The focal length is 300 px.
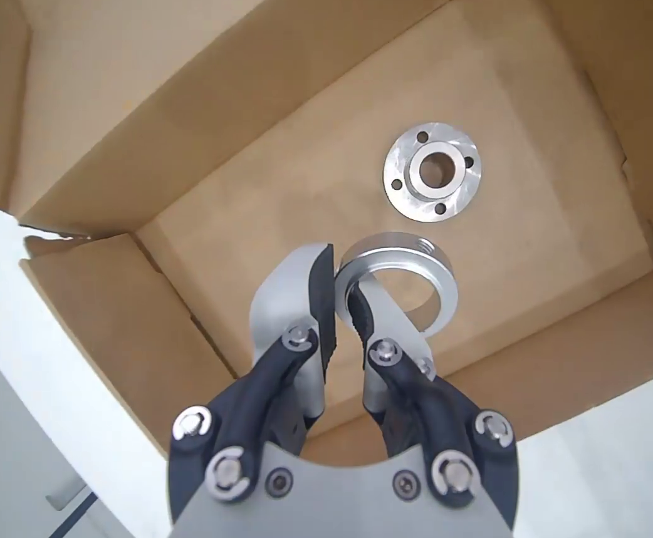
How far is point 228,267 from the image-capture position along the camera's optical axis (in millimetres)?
211

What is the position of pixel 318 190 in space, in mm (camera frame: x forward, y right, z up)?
(192, -5, 50)

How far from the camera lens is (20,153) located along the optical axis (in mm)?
174

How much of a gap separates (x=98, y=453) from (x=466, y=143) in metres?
0.39

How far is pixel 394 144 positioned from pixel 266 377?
148 mm

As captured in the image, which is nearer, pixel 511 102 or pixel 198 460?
pixel 198 460

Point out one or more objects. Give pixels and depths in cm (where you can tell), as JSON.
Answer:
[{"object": "silver metal ring", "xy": [444, 287]}, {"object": "round metal flange", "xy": [405, 161], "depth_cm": 17.3}]

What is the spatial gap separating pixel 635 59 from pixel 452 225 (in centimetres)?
11.5

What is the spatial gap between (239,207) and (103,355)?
0.380ft

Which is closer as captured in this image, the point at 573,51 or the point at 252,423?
the point at 252,423

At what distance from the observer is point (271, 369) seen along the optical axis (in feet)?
0.26

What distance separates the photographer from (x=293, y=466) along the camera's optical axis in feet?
0.20

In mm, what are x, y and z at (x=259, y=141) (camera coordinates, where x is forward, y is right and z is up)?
(191, -42, 80)

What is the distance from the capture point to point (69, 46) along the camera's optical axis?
0.18 metres

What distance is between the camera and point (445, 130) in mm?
167

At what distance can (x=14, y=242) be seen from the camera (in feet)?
0.81

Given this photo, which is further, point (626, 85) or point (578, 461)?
point (578, 461)

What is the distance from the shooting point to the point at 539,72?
15.6 cm
